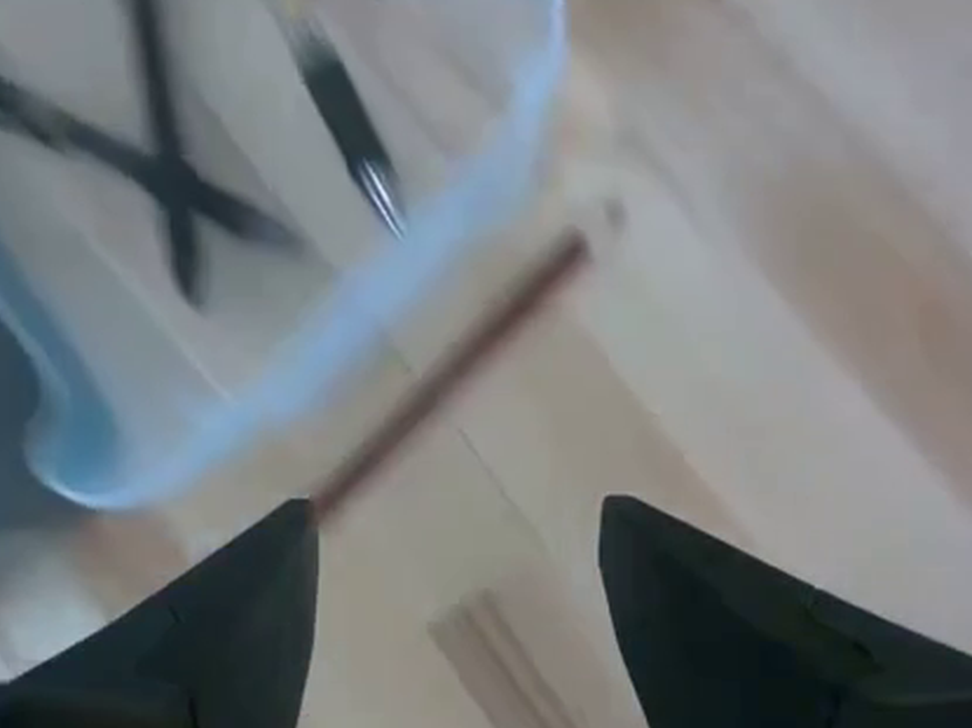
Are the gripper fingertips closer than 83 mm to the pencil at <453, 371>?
nope
